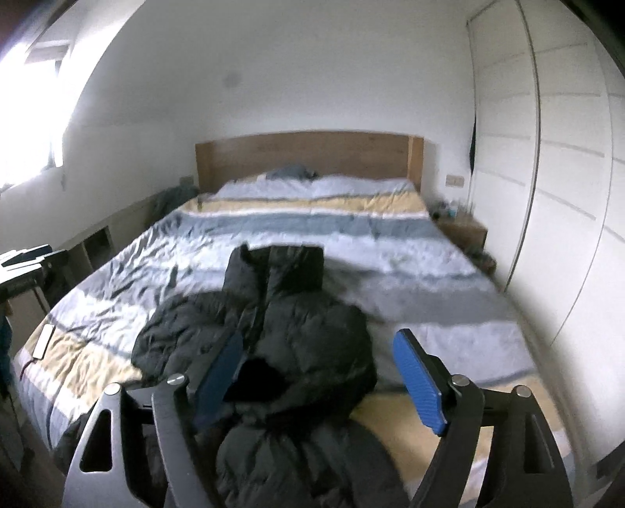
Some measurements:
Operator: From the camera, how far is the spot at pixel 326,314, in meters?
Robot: About 0.502 m.
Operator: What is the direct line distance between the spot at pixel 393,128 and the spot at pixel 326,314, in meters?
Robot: About 1.679 m.
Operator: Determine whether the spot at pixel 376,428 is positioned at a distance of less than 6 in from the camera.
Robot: No.
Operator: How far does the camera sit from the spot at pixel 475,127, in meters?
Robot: About 1.429 m.
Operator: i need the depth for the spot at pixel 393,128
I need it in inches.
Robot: About 61.8 in.
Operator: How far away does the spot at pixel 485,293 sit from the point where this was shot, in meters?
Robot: About 0.658 m.
